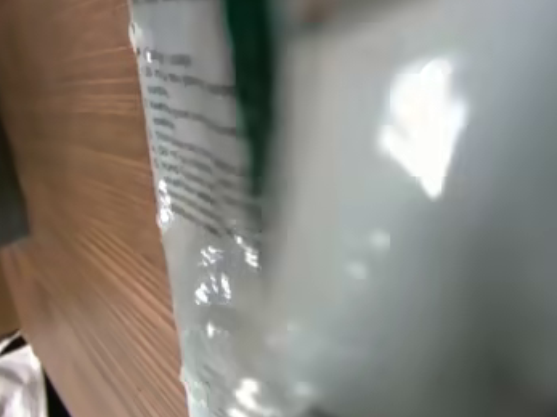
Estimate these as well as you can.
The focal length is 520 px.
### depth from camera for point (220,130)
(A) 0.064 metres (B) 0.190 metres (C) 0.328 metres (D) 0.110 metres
(D) 0.110 metres

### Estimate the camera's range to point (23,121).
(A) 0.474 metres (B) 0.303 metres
(B) 0.303 metres

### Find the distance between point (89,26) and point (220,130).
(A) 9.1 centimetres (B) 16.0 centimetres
(A) 9.1 centimetres

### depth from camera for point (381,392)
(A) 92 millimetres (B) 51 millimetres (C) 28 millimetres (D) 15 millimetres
(A) 92 millimetres

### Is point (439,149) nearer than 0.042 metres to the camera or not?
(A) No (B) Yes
(A) No

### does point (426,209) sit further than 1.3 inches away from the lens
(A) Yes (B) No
(A) Yes

